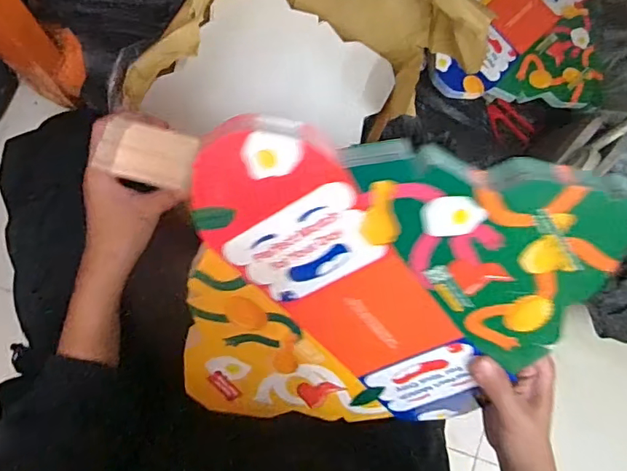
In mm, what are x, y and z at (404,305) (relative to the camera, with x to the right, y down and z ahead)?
(58, 43, 322)

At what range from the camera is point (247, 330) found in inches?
13.66

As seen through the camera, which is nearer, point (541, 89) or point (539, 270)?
point (539, 270)

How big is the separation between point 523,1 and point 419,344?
578mm

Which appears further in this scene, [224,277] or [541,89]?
[541,89]

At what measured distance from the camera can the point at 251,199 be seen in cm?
28.5

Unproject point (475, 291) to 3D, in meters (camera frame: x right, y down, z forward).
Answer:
(0.099, 0.034, 0.310)

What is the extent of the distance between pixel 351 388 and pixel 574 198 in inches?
8.20

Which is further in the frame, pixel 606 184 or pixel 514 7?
pixel 514 7

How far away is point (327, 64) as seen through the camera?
2.007ft

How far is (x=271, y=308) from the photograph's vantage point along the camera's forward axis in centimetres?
33.3

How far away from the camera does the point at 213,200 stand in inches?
11.31

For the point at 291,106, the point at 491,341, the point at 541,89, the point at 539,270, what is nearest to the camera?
the point at 539,270

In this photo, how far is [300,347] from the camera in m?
0.355

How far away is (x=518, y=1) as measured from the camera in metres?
0.686

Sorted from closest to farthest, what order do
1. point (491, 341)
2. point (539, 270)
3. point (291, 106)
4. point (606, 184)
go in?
1. point (606, 184)
2. point (539, 270)
3. point (491, 341)
4. point (291, 106)

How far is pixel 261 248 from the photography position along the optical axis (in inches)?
11.98

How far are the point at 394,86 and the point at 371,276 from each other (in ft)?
1.259

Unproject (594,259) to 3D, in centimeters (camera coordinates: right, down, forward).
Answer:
(16.0, 1.3, 28.6)

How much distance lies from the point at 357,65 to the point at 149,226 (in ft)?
1.149

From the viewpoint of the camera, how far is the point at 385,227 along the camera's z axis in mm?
285

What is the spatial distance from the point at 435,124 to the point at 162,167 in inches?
17.96

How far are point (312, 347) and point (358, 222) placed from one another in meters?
0.113
